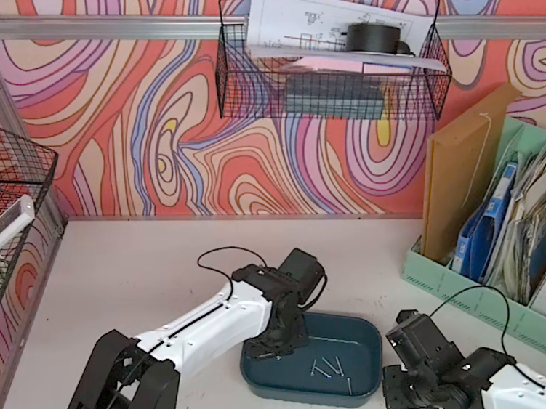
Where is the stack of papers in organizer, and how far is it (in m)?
(538, 168), 0.951 m
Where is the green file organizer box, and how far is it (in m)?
(531, 230), 0.912 m
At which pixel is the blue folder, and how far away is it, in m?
(476, 245), 0.996 m
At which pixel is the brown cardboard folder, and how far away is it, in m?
(458, 157), 0.890 m
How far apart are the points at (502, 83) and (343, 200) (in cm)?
41.1
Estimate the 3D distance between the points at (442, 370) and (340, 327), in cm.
33.9
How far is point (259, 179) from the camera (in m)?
1.191
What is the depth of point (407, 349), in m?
0.701
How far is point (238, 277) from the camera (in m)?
0.673
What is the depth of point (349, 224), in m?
1.256
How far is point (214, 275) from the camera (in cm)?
70.1
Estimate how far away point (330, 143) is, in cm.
113.2
